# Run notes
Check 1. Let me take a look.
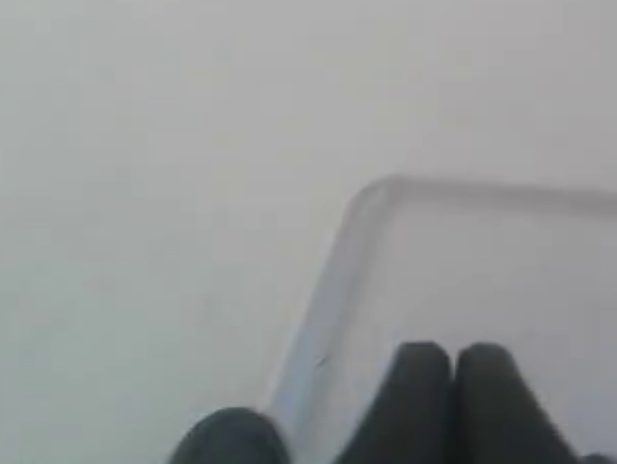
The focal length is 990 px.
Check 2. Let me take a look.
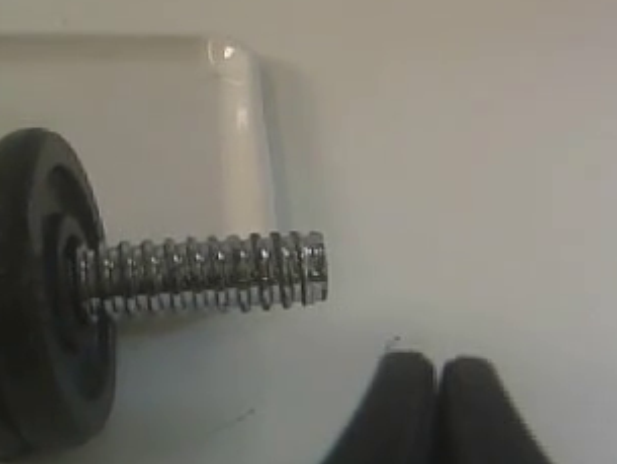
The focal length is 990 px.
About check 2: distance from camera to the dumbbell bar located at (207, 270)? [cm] about 29.6cm
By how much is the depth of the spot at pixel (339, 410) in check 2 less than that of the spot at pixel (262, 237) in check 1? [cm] 25.2cm
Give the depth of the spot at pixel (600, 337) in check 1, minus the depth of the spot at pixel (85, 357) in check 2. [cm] 21.4cm
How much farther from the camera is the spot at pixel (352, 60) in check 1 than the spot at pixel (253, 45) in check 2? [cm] 14.6cm
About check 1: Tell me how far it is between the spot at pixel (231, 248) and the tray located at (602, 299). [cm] about 21.5cm
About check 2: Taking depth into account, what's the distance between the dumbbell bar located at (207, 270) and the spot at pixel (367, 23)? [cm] about 30.4cm
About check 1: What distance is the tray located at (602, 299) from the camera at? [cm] about 51.9cm
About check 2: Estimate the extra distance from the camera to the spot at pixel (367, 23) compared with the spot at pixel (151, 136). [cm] about 10.1cm
